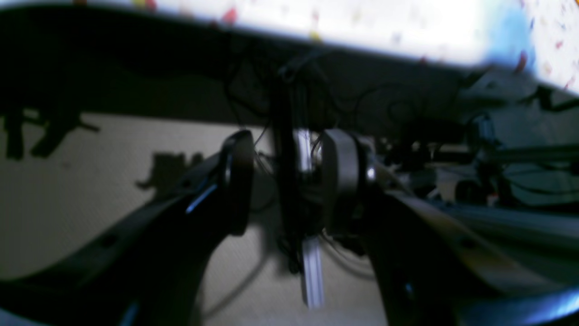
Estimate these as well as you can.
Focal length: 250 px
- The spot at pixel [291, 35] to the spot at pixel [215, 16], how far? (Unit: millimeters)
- Just about 50 mm.
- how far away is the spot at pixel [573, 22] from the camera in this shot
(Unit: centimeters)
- I'd estimate 23.1 cm.
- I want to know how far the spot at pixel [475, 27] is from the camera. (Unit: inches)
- Around 8.0 in.
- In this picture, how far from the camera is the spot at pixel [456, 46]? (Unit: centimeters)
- About 19.7 cm from the camera.
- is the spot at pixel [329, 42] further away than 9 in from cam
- no
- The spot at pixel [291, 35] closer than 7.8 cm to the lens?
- no
